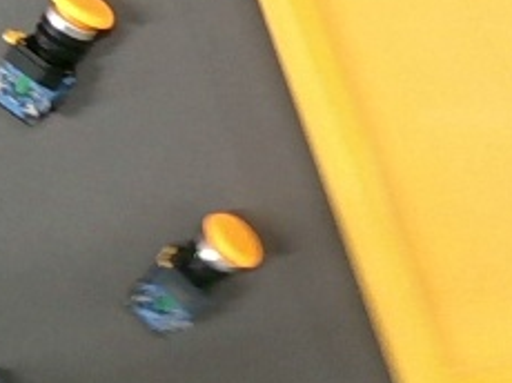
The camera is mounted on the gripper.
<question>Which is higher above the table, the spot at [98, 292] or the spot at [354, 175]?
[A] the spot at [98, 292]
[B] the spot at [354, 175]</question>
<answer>B</answer>
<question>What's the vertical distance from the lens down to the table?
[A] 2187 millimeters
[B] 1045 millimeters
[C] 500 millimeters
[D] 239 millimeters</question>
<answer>C</answer>
